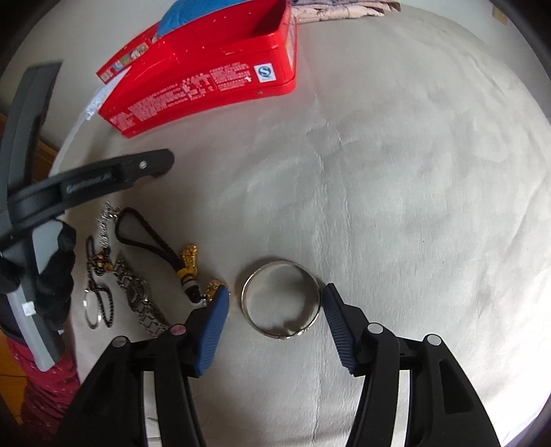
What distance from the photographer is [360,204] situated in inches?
5.07

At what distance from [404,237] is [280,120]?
13.4 centimetres

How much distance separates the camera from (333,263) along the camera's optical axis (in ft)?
0.407

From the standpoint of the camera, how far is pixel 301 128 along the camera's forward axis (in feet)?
0.507

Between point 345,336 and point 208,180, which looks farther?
point 208,180

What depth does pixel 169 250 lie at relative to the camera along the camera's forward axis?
15.2cm

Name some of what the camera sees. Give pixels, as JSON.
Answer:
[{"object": "silver bangle", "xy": [281, 298]}]

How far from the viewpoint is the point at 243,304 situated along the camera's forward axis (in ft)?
0.426

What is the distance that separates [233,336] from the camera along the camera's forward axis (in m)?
0.126

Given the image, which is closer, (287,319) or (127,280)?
(287,319)

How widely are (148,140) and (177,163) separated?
0.273ft

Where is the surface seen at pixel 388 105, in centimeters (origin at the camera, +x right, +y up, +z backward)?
(10.1, 11.5, -14.3)

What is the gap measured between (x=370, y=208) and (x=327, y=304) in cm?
6.6

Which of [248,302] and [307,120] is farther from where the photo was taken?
[307,120]

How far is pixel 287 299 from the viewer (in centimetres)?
12.5

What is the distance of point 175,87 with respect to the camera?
15.6cm

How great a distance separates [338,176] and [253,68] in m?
0.123

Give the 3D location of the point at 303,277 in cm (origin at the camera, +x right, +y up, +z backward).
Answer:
(1.7, -2.7, -12.6)
